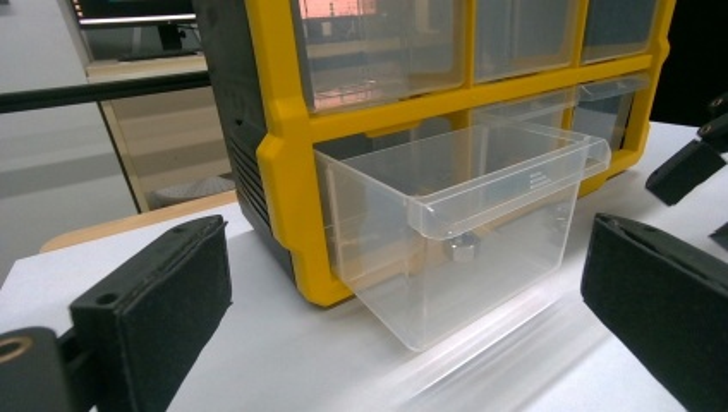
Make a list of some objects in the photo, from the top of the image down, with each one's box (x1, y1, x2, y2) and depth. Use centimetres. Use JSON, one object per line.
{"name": "yellow black storage organizer", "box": [196, 0, 675, 306], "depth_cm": 17.4}
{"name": "clear plastic drawer", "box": [292, 0, 464, 112], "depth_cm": 19.6}
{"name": "clear plastic drawer", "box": [476, 0, 579, 82], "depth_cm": 25.8}
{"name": "clear plastic drawer", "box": [582, 0, 658, 64], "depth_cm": 31.5}
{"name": "clear plastic drawer", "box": [572, 76, 651, 151], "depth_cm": 34.9}
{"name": "clear plastic drawer", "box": [316, 115, 611, 350], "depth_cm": 13.3}
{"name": "small metal nut", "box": [445, 232, 481, 263], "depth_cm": 16.3}

